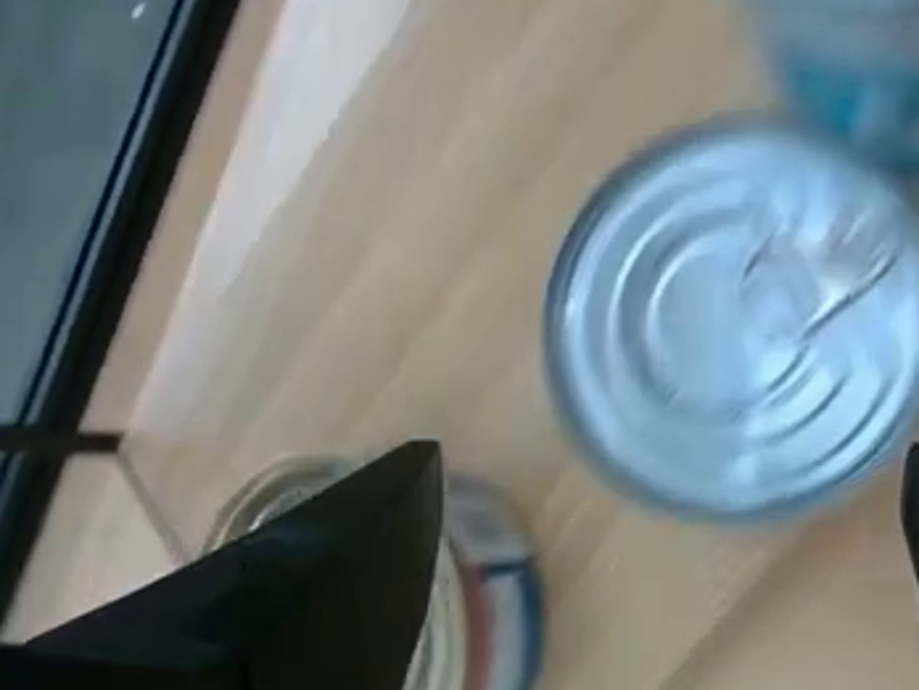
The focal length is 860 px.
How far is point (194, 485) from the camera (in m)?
0.312
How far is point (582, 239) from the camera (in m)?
0.183
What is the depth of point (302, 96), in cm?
34.7
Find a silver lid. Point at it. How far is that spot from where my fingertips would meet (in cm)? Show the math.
Where the fingertips would meet: pixel (662, 493), depth ~ 11.0 cm
Silver lid: pixel (748, 313), depth ~ 16.5 cm
Forward = object depth - fingertip depth = 16.5 - 11.0 = 5.5 cm
Right of the fingertips ~ 2.2 cm
Down from the fingertips ~ -2.5 cm
Total distance = sqrt(forward**2 + right**2 + down**2) = sqrt(5.5**2 + 2.2**2 + (-2.5)**2) = 6.4 cm
